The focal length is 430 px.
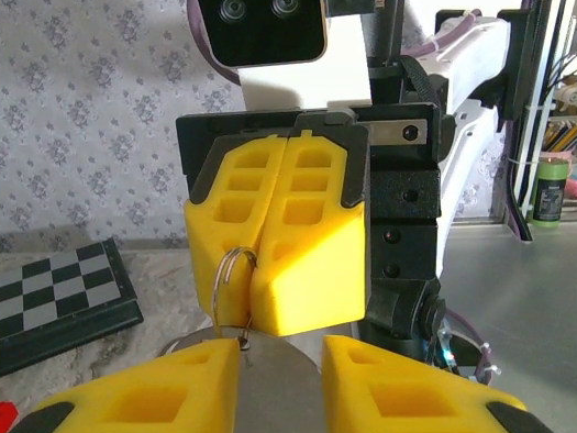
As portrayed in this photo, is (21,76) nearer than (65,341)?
No

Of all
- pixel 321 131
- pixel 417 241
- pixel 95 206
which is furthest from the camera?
pixel 95 206

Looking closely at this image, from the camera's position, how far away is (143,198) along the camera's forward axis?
2.549 feet

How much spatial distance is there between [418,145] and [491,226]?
0.655m

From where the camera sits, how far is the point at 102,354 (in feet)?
1.768

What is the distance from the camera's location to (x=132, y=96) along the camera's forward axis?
685mm

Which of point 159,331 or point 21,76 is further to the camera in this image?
point 21,76

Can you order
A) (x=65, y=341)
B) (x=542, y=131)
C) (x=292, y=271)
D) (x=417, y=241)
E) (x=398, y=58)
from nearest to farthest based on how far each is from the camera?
(x=292, y=271), (x=417, y=241), (x=398, y=58), (x=65, y=341), (x=542, y=131)

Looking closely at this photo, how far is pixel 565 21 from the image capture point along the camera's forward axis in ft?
1.893

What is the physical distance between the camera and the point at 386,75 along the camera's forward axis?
24.5 cm

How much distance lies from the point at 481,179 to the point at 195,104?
0.494 m

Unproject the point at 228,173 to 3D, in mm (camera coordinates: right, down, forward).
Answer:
(-18, -13, 130)

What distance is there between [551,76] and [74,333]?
737mm

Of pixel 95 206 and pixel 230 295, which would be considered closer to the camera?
pixel 230 295

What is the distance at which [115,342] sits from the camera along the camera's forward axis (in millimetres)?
555

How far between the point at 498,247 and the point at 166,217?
57.0cm

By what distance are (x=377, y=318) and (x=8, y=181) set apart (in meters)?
0.711

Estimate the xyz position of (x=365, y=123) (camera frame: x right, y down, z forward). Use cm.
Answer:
(2.9, -3.5, 16.3)

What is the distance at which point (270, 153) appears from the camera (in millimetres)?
134

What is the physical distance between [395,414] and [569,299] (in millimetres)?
625

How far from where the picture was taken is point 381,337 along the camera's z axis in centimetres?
44.7

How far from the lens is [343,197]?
11.5cm

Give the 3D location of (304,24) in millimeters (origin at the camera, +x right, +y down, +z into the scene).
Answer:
(5, -64, 141)
